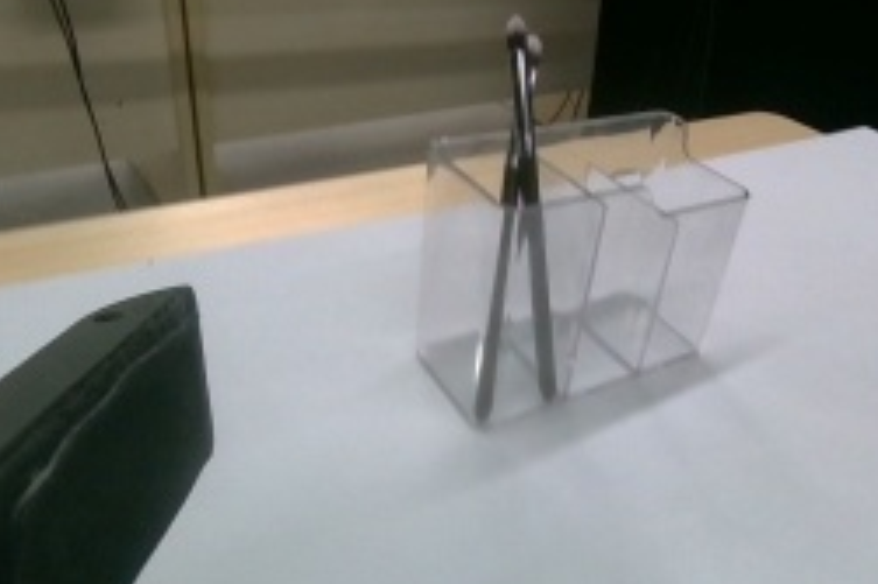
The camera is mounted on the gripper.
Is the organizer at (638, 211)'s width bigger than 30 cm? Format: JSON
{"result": false}
